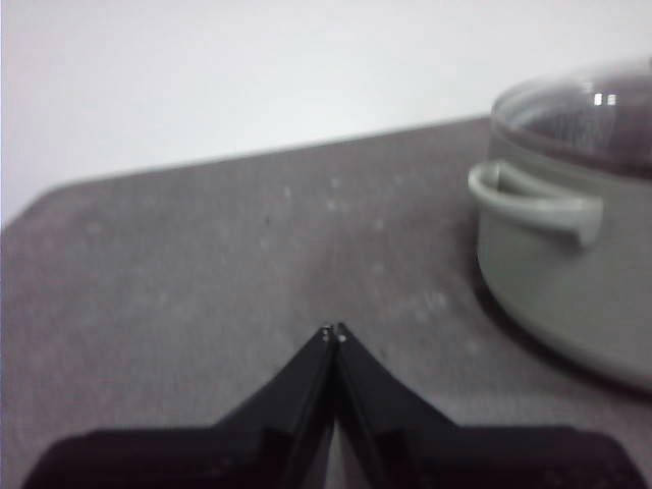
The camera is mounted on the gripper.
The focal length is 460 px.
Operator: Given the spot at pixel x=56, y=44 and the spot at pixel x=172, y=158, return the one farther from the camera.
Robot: the spot at pixel x=172, y=158
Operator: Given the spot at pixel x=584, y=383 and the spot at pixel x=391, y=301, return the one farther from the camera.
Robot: the spot at pixel x=391, y=301
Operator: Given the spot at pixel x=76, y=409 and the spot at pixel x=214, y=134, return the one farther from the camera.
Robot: the spot at pixel x=214, y=134
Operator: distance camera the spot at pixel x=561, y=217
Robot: 8.7 inches
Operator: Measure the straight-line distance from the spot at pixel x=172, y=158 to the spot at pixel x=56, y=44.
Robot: 8.6 inches
